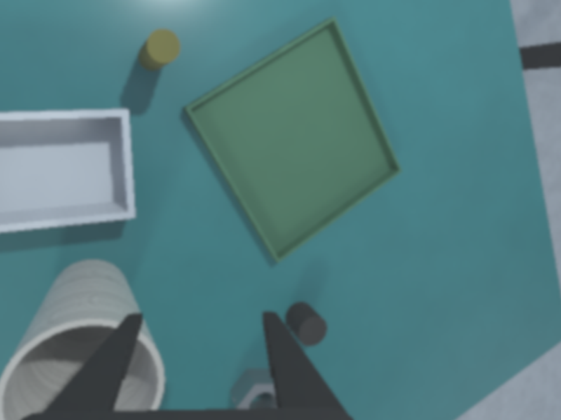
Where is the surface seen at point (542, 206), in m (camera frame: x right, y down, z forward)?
(0.270, -0.008, 0.459)

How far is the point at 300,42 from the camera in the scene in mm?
294

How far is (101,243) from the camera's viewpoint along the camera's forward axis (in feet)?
0.89

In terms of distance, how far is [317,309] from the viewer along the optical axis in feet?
1.20

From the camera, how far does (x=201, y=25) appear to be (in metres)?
0.26

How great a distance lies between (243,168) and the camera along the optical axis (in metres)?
0.30

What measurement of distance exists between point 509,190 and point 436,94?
0.456 ft

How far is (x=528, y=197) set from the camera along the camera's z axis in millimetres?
447

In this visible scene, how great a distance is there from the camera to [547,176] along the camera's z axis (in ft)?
6.35

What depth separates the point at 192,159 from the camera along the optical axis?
28.4 centimetres

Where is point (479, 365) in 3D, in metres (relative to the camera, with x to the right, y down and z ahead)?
(0.207, 0.161, 0.477)

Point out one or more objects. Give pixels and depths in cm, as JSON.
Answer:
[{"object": "cap", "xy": [305, 323], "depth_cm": 33.2}, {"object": "cup", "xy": [70, 349], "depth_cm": 25.2}, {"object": "tray", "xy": [28, 169], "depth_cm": 23.5}, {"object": "cylinder", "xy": [159, 49], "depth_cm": 20.4}, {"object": "nut", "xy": [253, 386], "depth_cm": 33.2}]
